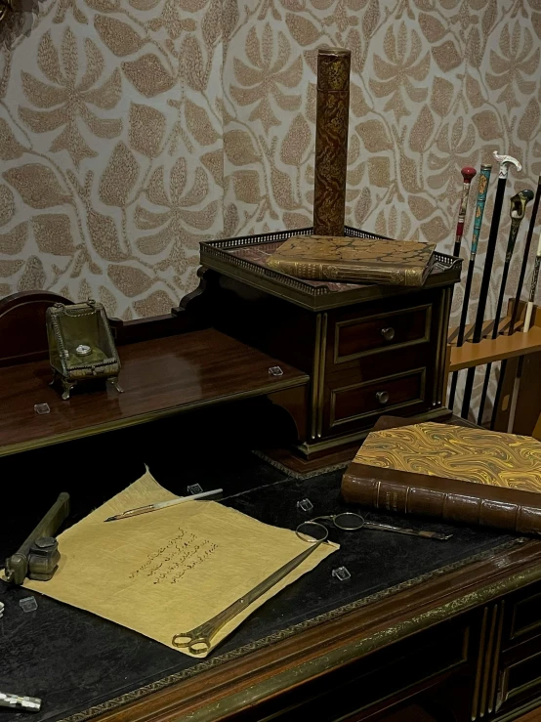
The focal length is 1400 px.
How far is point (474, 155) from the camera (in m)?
2.887
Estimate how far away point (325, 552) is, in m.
1.905
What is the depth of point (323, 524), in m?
1.973
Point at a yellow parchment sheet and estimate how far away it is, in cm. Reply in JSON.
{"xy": [171, 562], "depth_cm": 187.2}
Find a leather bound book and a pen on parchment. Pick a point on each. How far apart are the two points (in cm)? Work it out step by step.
Leather bound book: pixel (354, 259), depth ≈ 213.8 cm
Pen on parchment: pixel (161, 505), depth ≈ 199.7 cm
Gap in the image plane ≈ 46.1 cm
Depth gap = 213.8 − 199.7 = 14.1 cm
Total distance = √(gap in the image plane² + depth gap²) = √(46.1² + 14.1²) = 48.2 cm
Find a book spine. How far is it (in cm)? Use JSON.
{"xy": [346, 272], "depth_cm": 209.6}
